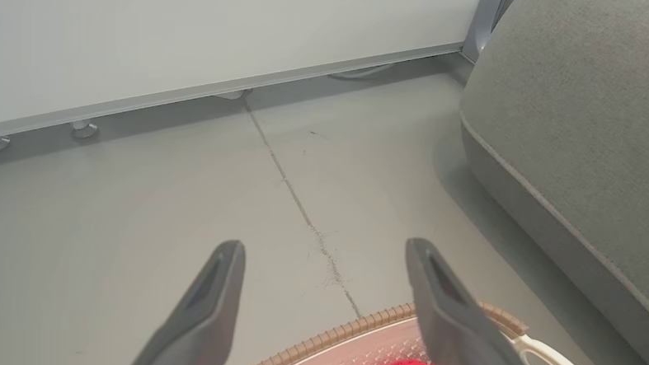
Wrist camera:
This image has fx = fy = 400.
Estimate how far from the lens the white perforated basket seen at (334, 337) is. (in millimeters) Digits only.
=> 292
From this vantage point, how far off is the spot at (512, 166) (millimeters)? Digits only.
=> 496
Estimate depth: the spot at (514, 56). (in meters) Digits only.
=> 0.47
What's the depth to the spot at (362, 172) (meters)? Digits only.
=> 0.65
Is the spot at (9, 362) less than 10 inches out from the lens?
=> no
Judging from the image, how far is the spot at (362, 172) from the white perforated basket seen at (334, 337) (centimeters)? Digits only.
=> 38
